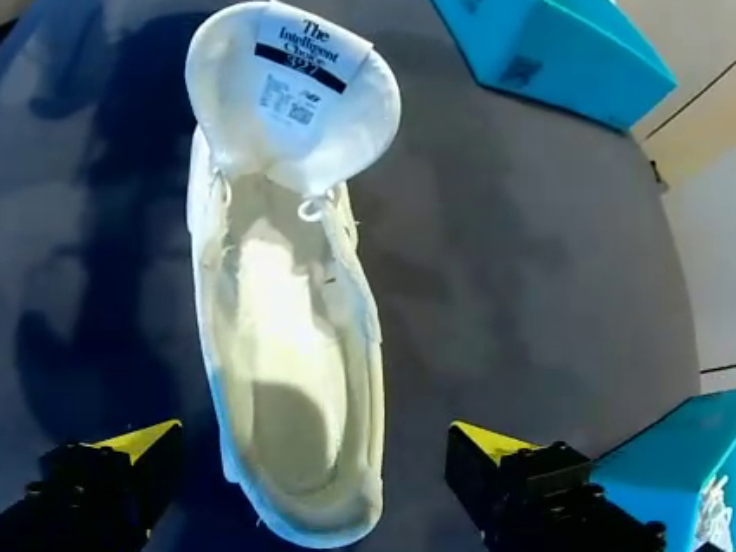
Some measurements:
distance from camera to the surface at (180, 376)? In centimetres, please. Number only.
20.5

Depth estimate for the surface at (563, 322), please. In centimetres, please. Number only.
29.5

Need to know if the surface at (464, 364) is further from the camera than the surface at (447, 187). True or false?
False.

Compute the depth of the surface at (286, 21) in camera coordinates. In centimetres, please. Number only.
9.3

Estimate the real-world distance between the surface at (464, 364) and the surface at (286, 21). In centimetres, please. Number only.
24.0

